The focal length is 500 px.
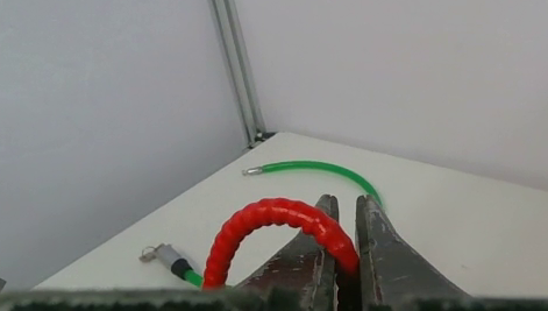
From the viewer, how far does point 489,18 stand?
0.56 metres

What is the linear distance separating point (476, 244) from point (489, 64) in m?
0.22

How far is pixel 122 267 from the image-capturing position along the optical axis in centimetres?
67.0

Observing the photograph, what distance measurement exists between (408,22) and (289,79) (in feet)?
0.87

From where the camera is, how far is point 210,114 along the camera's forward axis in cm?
91.4

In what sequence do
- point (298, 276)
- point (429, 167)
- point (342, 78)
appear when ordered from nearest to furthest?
point (298, 276) → point (429, 167) → point (342, 78)

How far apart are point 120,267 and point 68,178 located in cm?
17.0

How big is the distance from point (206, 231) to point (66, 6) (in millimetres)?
353

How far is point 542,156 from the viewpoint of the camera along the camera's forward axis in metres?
0.59

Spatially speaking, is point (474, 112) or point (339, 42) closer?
point (474, 112)

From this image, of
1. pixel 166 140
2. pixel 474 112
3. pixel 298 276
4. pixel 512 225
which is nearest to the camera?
pixel 298 276

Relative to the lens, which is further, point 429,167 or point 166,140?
point 166,140

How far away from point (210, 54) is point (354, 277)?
82.0cm

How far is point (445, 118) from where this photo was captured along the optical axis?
2.200ft

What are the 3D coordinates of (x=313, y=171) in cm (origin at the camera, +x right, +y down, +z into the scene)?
(6.3, 2.5, 77.2)

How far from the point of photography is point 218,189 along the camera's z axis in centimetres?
78.8

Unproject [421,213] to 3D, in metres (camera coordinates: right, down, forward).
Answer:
(0.188, 0.074, 0.619)

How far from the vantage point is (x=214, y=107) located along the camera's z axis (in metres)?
0.92

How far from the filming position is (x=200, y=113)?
896mm

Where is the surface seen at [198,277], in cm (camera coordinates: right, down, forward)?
(-8.4, 14.1, 60.1)

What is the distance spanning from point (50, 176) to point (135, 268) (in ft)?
0.63

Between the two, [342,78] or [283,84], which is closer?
[342,78]

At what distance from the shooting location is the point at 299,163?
0.79 metres
